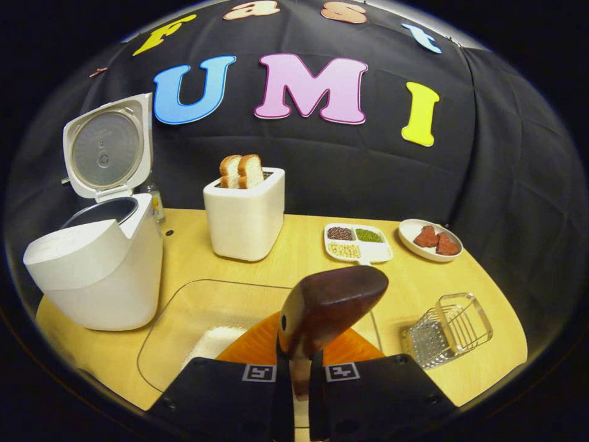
### In this picture, how far from the camera is the toaster at [245, 215] (cm)?
33.7 cm

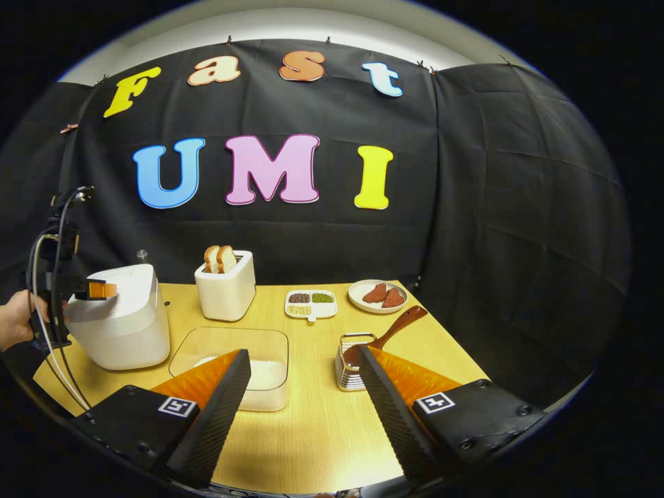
### In this picture, how far from the camera is the point at [434, 303] (cm)?
101.7 cm

